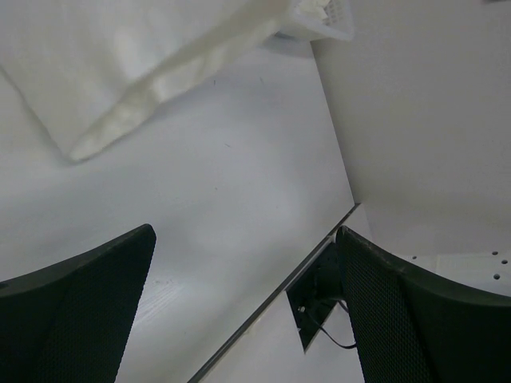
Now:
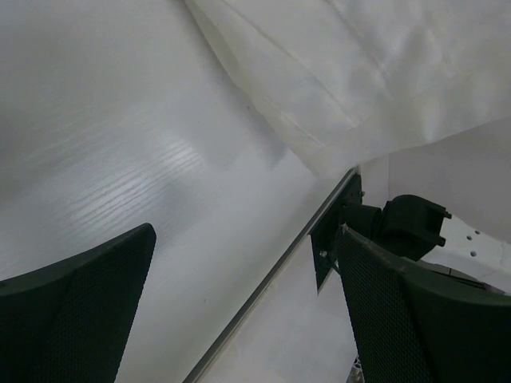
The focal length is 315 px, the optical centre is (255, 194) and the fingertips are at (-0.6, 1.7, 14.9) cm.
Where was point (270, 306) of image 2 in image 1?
[249, 351]
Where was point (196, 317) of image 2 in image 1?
[177, 346]
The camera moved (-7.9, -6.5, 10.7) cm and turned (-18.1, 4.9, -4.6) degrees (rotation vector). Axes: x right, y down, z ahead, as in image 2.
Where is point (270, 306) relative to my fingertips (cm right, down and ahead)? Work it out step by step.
In image 1: (249, 351)
Lens distortion: small
Without the rotation = (249, 351) rotated by (18.1, -4.9, 4.6) degrees = (216, 239)
Shift in y = 239 - 306 = -67 px
Pixels from centre = 239 - 194 = 45 px
Depth = (focal length * move down - pixels from centre * move ahead) / shift = (315 * (-6.5) - 45 * 10.7) / (-67) = (-2047.5 - 481.5) / (-67) = -2529 / (-67) = 37.7 cm
Right of the camera = (x - centre x) * depth / focal length = (270 - 255) * 37.7 / 315 = 1.8 cm
Down from the camera = (y - centre y) * depth / focal length = (306 - 194) * 37.7 / 315 = 13.4 cm
From the fingertips = (right, down, depth) - fingertips = (1.8, 13.4, 37.7) - (-0.6, 1.7, 14.9) = (2.4, 11.7, 22.8) cm
Between the fingers? no
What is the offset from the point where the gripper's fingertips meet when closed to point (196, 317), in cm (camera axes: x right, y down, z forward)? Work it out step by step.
In image 1: (177, 346)
Lens distortion: small
Without the rotation = (177, 346) rotated by (18.1, -4.9, 4.6) degrees = (149, 232)
Shift in y = 232 - 317 = -85 px
Pixels from centre = 232 - 194 = 38 px
Depth = (focal length * move down - pixels from centre * move ahead) / shift = (315 * (-6.5) - 38 * 10.7) / (-85) = (-2047.5 - 406.6) / (-85) = -2454.1 / (-85) = 28.9 cm
Right of the camera = (x - centre x) * depth / focal length = (196 - 255) * 28.9 / 315 = -5.4 cm
Down from the camera = (y - centre y) * depth / focal length = (317 - 194) * 28.9 / 315 = 11.3 cm
From the fingertips = (right, down, depth) - fingertips = (-5.4, 11.3, 28.9) - (-0.6, 1.7, 14.9) = (-4.8, 9.6, 14.0) cm
Between the fingers? no
